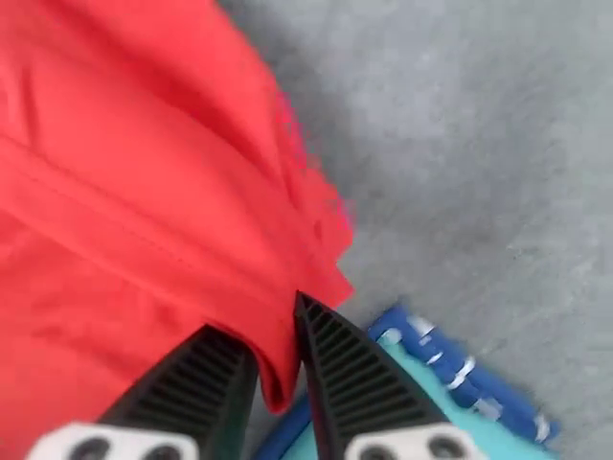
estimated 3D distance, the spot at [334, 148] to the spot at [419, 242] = 74 millimetres
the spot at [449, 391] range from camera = 254 millimetres
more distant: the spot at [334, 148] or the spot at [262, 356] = The spot at [334, 148]
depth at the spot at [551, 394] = 297 millimetres
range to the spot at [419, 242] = 249 millimetres
